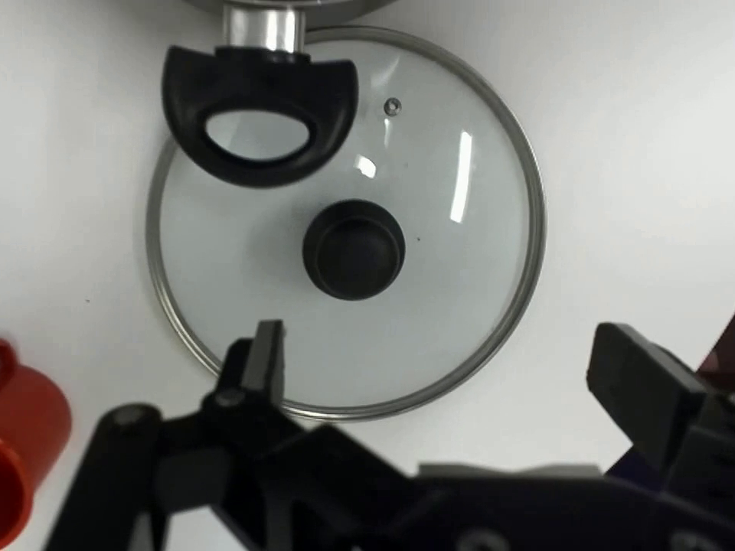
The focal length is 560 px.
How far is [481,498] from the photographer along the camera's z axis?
0.300 ft

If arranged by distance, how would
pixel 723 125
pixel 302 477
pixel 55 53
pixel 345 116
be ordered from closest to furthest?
pixel 302 477
pixel 345 116
pixel 55 53
pixel 723 125

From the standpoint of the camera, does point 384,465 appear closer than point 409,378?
Yes

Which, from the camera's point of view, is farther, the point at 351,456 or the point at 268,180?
the point at 268,180

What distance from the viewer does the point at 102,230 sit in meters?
0.34

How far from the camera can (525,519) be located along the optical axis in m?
0.09

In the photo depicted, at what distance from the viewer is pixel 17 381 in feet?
1.11

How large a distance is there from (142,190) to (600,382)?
0.923 feet

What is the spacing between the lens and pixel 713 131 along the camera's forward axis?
0.37 meters

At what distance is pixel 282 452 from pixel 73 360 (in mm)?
327

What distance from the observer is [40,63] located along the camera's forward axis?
314mm

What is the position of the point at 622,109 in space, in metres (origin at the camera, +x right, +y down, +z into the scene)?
(0.156, -0.102, 0.356)

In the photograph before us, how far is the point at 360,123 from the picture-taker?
0.34 metres

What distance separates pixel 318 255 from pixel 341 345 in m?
0.08

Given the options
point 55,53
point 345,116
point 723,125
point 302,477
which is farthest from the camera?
point 723,125

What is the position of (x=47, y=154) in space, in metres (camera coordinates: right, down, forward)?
(-0.193, -0.073, 0.327)

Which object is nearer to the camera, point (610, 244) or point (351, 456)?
point (351, 456)

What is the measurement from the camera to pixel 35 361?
1.179 feet

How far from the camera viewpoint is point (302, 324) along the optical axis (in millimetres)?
372

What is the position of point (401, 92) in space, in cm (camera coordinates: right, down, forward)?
(2.0, -11.0, 33.8)

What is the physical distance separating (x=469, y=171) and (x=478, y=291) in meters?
0.08

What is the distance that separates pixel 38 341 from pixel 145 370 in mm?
71

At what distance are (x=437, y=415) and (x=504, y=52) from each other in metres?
0.24
